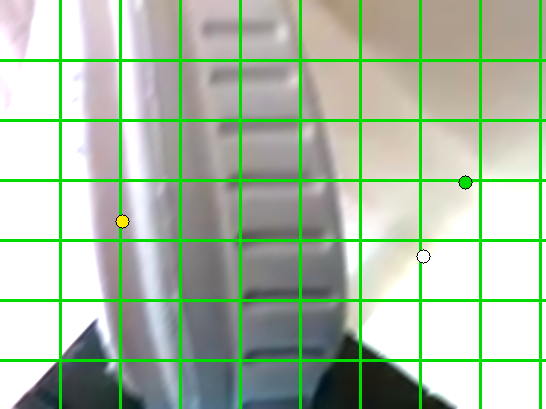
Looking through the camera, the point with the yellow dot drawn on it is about 8 centimeters away.
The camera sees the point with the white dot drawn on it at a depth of 16 centimeters.
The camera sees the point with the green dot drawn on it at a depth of 14 centimeters.
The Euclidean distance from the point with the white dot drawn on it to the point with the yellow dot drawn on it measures 9 centimeters.
